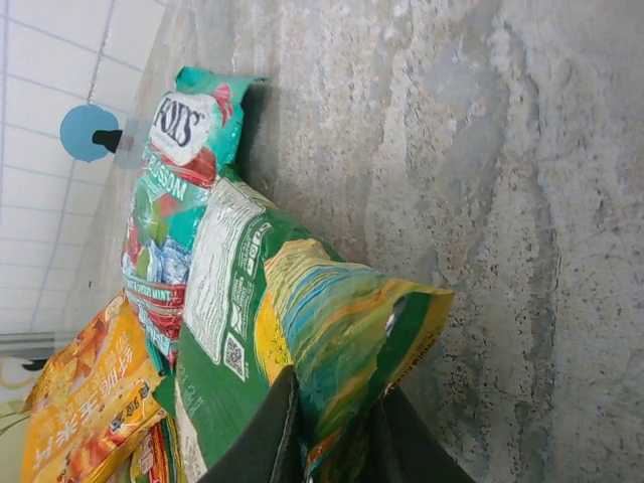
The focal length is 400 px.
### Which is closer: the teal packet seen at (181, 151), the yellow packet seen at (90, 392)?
That's the teal packet.

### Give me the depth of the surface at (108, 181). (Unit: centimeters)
Around 48.9 centimeters.

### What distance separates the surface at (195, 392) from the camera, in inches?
It's about 5.6 inches away.

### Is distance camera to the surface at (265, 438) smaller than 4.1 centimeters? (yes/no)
No

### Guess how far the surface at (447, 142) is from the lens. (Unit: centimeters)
Estimated at 10.6 centimeters.

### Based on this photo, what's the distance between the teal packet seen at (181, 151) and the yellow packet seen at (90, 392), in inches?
Best guess: 6.9 inches.

